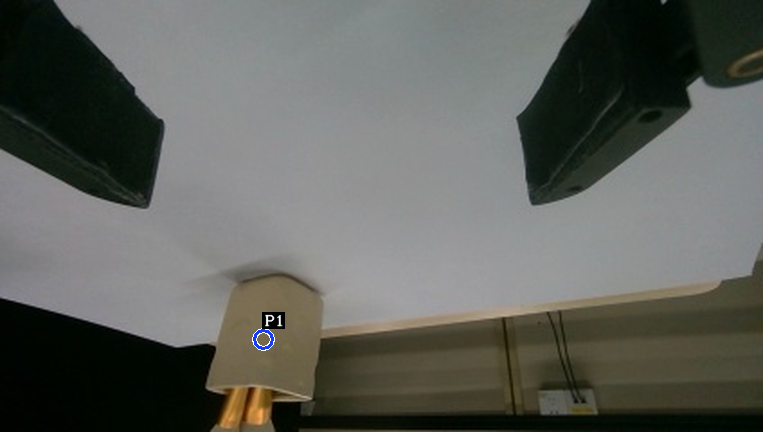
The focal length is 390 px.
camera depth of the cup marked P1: 356 mm
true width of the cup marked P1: 97 mm
